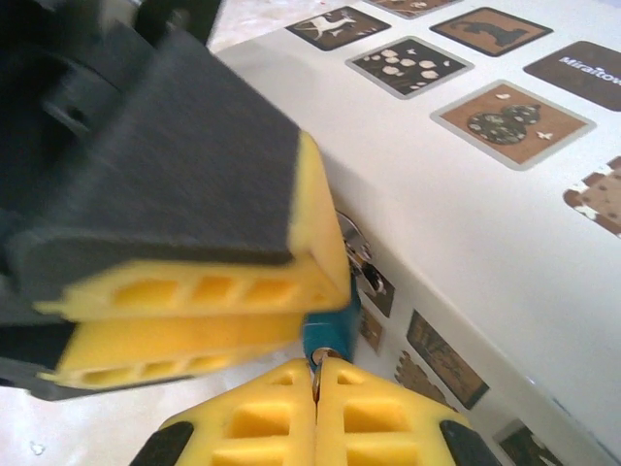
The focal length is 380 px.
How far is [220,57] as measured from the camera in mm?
174

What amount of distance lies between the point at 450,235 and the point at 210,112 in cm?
6.6

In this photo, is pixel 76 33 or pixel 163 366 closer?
pixel 76 33

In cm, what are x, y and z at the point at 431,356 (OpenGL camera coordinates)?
(3.4, -3.4, -10.7)

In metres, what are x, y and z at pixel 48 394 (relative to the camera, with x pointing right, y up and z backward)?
(-0.059, -0.035, -0.085)

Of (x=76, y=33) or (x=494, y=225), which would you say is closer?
(x=76, y=33)

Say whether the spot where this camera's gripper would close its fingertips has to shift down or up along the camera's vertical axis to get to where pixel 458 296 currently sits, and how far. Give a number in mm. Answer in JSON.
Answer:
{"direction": "up", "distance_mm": 21}

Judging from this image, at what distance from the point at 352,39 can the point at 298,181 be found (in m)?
0.130

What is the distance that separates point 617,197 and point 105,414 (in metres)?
0.198

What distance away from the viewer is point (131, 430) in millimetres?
154

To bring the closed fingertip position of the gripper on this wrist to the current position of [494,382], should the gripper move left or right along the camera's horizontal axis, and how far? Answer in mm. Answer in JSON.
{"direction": "right", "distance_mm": 42}

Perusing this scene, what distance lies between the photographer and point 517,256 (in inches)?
3.69

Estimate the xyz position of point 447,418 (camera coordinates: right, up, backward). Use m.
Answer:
(0.023, -0.031, -0.064)

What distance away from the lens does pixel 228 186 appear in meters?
0.064

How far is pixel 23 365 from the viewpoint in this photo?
74 mm

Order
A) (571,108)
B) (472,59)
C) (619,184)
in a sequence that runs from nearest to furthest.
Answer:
(619,184), (571,108), (472,59)

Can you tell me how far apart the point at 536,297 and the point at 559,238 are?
0.067 ft

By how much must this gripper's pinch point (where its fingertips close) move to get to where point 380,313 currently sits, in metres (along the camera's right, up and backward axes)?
(0.022, 0.011, -0.030)

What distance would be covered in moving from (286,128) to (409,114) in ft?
0.228

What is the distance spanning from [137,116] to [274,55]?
0.125m

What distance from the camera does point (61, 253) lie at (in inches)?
1.88

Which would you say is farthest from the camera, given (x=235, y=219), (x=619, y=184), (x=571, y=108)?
(x=571, y=108)

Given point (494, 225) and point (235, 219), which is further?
point (494, 225)

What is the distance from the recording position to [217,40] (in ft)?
1.252

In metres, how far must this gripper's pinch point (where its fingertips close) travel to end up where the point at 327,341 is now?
0.010

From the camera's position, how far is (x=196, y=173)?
6.2 centimetres

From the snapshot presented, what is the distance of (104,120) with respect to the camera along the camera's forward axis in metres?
0.062
